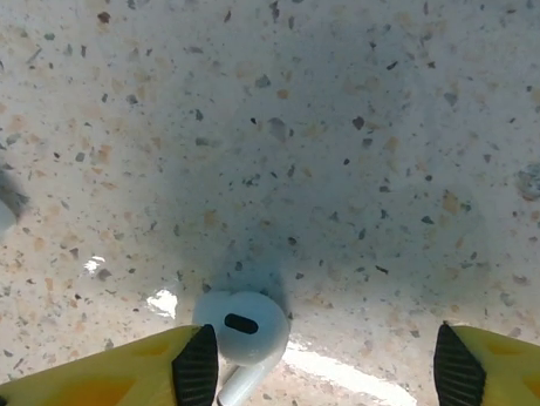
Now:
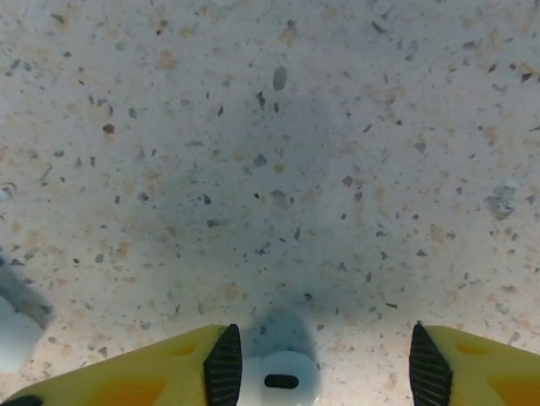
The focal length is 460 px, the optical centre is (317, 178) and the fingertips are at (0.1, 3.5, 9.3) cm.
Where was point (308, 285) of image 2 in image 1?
[294, 229]
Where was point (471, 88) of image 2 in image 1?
[529, 38]
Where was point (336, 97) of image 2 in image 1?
[363, 22]
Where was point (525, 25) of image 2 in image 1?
out of view
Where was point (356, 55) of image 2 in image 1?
out of view
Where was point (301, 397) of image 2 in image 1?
[267, 344]
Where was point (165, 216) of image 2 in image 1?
[152, 125]
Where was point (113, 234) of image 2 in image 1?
[96, 133]
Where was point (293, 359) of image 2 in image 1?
[264, 303]
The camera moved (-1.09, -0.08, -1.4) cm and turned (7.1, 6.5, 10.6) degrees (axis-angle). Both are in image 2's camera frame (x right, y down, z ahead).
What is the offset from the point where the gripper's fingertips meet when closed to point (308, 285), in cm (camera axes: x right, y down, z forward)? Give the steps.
Match in image 1: (294, 229)
Lens distortion: small
Corrected for the turn = (294, 229) rotated by (-7.1, -6.5, -10.6) degrees = (256, 297)
Disparity in x = 256 - 308 = -52 px
Pixels from centre = 256 - 317 = -61 px
Depth = (focal length × move right - pixels from centre × move ahead) / disparity = (460 × (-1.09) - (-61) × (-1.4)) / (-52) = (-501.4 - 85.4) / (-52) = -586.8 / (-52) = 11.3 cm
Right of the camera = (x - centre x) × depth / focal length = (308 - 317) × 11.3 / 460 = -0.2 cm
Down from the camera = (y - centre y) × depth / focal length = (285 - 178) × 11.3 / 460 = 2.6 cm
Offset = (right, down, depth) - fingertips = (-0.2, 2.6, 11.3) - (0.1, 3.5, 9.3) = (-0.3, -0.9, 2.0) cm
Would the fingertips close on that exact spot? no
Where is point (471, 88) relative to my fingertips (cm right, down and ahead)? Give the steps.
Match in image 1: (529, 38)
Lens distortion: small
Corrected for the turn = (529, 38) rotated by (-7.1, -6.5, -10.6) degrees = (441, 73)
Disparity in x = 441 - 471 = -30 px
Pixels from centre = 441 - 317 = 124 px
Depth = (focal length × move right - pixels from centre × move ahead) / disparity = (460 × (-1.09) - 124 × (-1.4)) / (-30) = (-501.4 - (-173.6)) / (-30) = -327.8 / (-30) = 10.9 cm
Right of the camera = (x - centre x) × depth / focal length = (471 - 317) × 10.9 / 460 = 3.6 cm
Down from the camera = (y - centre y) × depth / focal length = (88 - 178) × 10.9 / 460 = -2.1 cm
Offset = (right, down, depth) - fingertips = (3.6, -2.1, 10.9) - (0.1, 3.5, 9.3) = (3.5, -5.6, 1.6) cm
Would the fingertips close on that exact spot? no
